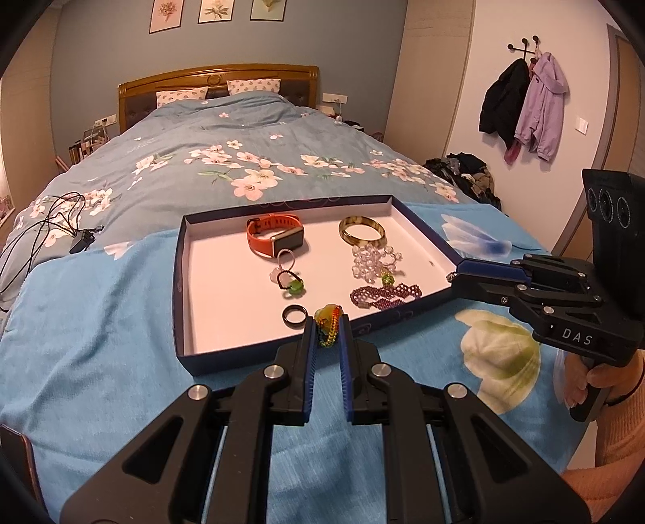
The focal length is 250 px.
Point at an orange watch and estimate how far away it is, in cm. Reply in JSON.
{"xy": [290, 239], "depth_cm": 26.6}
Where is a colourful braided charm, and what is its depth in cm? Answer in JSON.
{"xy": [325, 317], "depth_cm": 12.7}
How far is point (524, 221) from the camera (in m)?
1.241
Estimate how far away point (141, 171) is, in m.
0.564
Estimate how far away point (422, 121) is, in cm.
191.8
